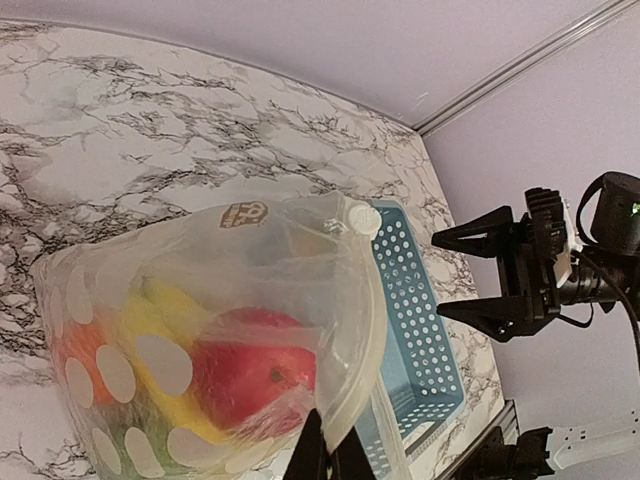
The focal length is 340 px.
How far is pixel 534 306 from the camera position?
23.0 centimetres

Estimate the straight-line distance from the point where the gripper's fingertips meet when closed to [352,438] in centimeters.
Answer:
2.1

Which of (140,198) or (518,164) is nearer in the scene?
(140,198)

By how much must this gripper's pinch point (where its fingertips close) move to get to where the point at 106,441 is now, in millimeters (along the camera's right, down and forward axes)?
(-170, 97, 99)

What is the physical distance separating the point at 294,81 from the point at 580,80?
0.629 metres

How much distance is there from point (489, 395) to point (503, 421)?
0.303ft

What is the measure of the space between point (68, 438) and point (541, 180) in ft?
2.862

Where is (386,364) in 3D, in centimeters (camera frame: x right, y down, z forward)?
(8.2, 16.1, 43.9)

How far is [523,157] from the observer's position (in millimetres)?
664

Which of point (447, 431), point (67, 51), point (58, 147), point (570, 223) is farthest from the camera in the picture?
point (447, 431)

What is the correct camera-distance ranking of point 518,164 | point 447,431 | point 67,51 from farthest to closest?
point 518,164 > point 447,431 > point 67,51

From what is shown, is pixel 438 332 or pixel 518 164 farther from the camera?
pixel 518 164

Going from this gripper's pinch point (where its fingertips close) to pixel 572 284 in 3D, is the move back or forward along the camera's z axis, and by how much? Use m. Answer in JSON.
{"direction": "forward", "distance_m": 0.147}

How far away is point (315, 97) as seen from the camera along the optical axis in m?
0.572

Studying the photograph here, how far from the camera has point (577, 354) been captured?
0.564 meters

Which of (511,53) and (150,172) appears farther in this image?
(511,53)

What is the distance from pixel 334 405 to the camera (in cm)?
8.5

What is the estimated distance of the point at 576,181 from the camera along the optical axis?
1.888ft

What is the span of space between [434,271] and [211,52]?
556 millimetres

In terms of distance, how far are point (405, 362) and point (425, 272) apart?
0.447 feet

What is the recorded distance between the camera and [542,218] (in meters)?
0.188

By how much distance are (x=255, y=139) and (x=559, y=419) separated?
2.764 ft

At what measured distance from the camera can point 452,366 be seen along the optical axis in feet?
1.339

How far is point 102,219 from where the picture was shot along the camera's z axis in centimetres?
27.3

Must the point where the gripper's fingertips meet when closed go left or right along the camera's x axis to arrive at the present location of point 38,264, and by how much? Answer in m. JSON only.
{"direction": "left", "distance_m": 0.250}

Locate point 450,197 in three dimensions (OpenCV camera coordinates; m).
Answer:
(0.313, -0.124, 0.807)

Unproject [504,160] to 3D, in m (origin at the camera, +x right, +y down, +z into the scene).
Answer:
(0.418, -0.202, 0.699)
